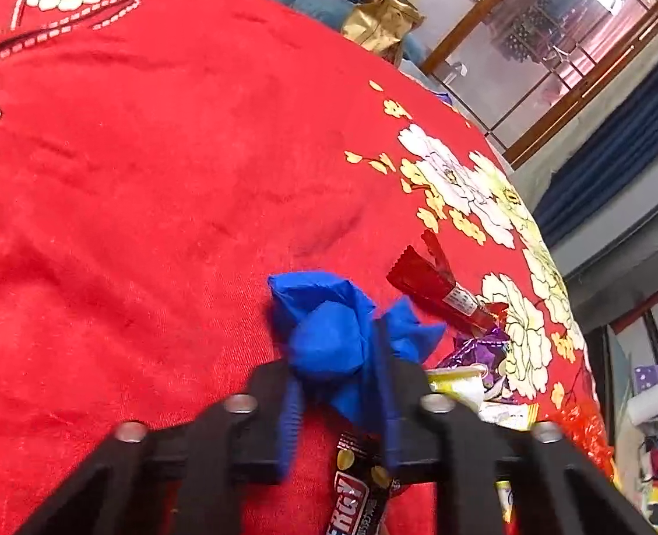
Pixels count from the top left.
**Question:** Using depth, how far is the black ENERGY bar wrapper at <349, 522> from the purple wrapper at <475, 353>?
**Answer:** About 10.2 centimetres.

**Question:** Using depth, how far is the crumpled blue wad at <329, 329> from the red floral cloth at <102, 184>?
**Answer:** About 11.3 centimetres.

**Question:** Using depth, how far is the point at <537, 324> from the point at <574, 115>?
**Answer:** About 201.6 centimetres.

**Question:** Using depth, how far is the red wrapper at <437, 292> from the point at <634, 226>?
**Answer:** About 186.1 centimetres.

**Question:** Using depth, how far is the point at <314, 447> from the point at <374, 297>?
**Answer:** About 8.9 centimetres.

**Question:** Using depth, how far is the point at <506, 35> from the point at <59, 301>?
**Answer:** About 252.4 centimetres.

